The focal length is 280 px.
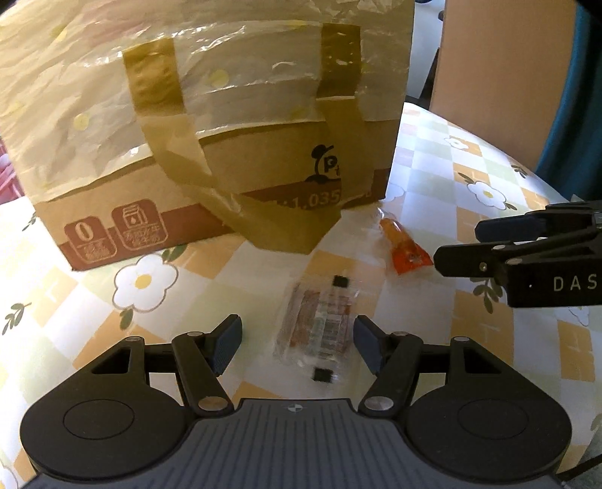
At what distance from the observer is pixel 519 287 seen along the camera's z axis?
0.313ft

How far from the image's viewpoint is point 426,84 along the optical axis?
810 mm

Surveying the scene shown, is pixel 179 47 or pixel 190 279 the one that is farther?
pixel 190 279

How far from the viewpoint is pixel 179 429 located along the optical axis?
0.160 ft

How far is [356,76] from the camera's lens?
0.154 meters

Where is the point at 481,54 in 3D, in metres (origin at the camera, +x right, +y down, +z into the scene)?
(0.359, -0.390, 0.348)

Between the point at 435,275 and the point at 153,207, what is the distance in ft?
0.690

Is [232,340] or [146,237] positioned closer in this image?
[232,340]

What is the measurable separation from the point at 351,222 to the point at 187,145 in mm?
146

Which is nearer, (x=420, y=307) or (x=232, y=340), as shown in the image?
(x=232, y=340)

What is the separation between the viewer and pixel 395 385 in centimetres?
6.6

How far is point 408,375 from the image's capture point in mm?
70

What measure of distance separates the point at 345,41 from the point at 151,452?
0.204 m

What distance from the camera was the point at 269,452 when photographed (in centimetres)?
4.5

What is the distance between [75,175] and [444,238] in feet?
0.935

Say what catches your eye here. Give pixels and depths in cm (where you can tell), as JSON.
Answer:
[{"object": "cardboard box", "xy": [226, 151], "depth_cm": 16.3}, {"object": "orange snack packet", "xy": [405, 250], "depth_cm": 19.3}, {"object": "clear-wrapped brown snack packet", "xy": [314, 331]}]

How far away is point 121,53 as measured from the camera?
9.7 centimetres

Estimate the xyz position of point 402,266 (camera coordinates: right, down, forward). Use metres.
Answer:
(0.075, 0.008, 0.188)
